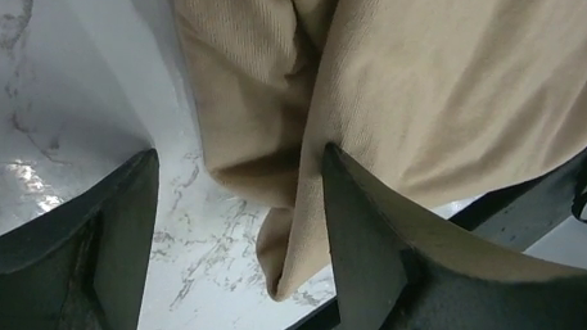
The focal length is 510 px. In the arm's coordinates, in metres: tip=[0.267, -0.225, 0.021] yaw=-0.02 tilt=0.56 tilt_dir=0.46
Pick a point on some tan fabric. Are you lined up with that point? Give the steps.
Tan fabric: at (451, 32)
Where the gripper would land: (226, 143)
Offset right in the picture ≈ 0.065 m
Offset up in the picture ≈ 0.030 m
Picture right, in the arm's axes = (cos(yaw), sin(yaw)) = (cos(-0.02), sin(-0.02)) = (1.000, -0.020)
Picture up, in the arm's axes = (-sin(yaw), cos(yaw)) = (0.020, 1.000)
Move = offset right × picture right + offset up × picture up = 0.065 × (1.000, -0.020) + 0.030 × (0.020, 1.000) = (0.066, 0.029) m
Target = tip + move = (0.267, -0.225) + (0.066, 0.029) = (0.333, -0.196) m
Distance to move = √(0.066² + 0.029²) = 0.072 m
Lined up (within 0.02 m)? 0.072 ≥ 0.02, so no
